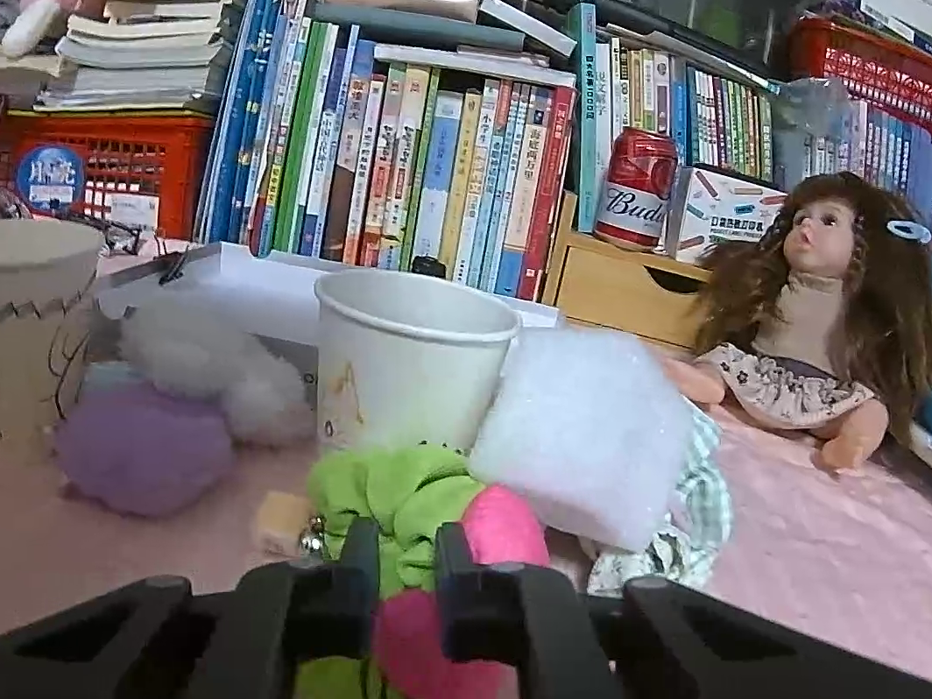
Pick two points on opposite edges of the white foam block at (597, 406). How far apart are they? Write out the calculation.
Real size ≈ 6.1 cm
Opposite edges: (552, 526), (625, 334)
Apparent size = √((625 − 552)² + (526 − 334)²) = 205 px
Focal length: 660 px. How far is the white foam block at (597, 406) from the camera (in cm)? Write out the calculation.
Depth = focal length × real size / apparent size = 660 × 6.1 / 205 = 19.6 cm
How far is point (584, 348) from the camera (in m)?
0.190
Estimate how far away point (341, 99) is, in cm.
62.2
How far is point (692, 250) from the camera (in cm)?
59.3
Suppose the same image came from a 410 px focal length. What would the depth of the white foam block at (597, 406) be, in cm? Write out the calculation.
Depth = focal length × real size / apparent size = 410 × 6.1 / 205 = 12.2 cm
